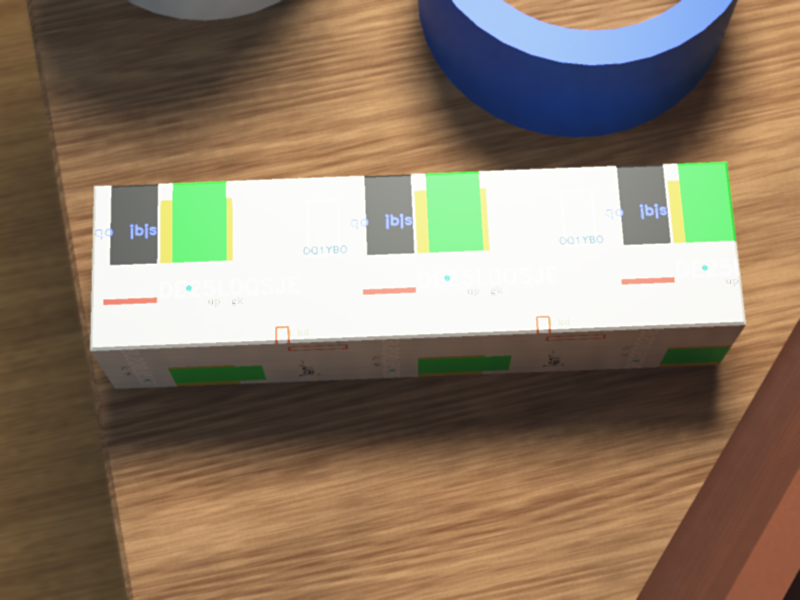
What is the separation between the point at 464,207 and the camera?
431 millimetres

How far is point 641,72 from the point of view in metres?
0.44

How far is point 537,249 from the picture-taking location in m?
0.43

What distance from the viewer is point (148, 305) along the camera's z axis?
422 mm

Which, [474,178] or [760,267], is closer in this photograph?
[474,178]

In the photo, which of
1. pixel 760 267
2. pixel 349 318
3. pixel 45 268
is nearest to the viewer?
pixel 349 318

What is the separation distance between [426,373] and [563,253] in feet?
0.18

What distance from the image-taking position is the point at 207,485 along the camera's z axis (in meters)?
0.45

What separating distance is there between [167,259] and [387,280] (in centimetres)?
6.0

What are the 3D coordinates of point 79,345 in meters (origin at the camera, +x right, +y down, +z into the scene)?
(-0.254, 0.036, 1.254)

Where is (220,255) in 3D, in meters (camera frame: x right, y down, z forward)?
(-0.049, -0.012, 0.427)

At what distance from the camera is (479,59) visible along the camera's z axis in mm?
456

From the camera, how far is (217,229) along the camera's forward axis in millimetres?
429

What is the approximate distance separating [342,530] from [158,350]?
7.3 cm

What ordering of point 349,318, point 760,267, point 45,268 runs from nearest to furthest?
1. point 349,318
2. point 760,267
3. point 45,268

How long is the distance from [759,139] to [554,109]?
2.61 inches

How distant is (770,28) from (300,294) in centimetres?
17.8

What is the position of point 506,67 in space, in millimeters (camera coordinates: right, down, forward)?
(30, -66, 450)

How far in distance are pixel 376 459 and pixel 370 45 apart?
131 mm

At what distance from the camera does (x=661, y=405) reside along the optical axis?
0.45 meters

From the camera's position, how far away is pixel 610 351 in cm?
43.9

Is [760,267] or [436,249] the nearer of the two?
[436,249]
